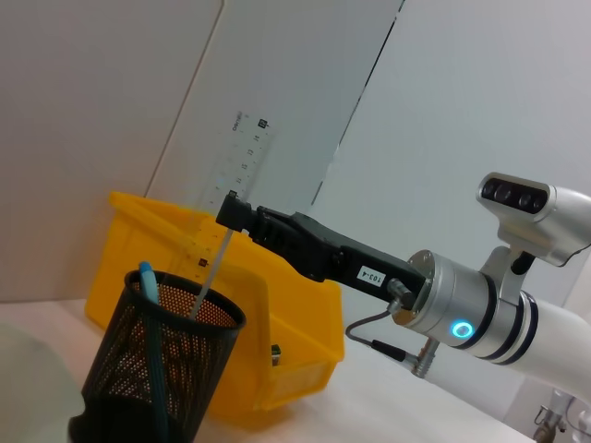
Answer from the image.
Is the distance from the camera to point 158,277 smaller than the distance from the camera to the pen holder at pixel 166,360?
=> no
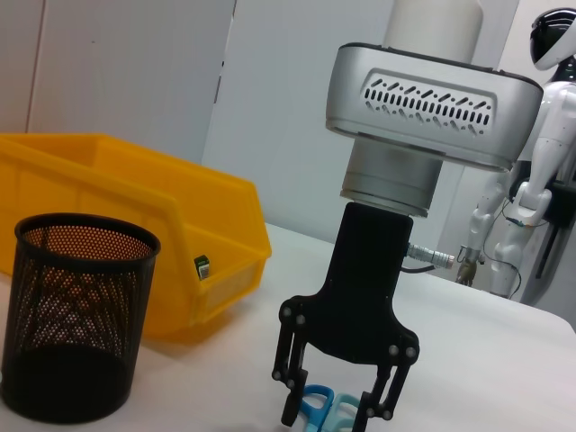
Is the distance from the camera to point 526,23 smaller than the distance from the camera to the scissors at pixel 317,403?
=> no
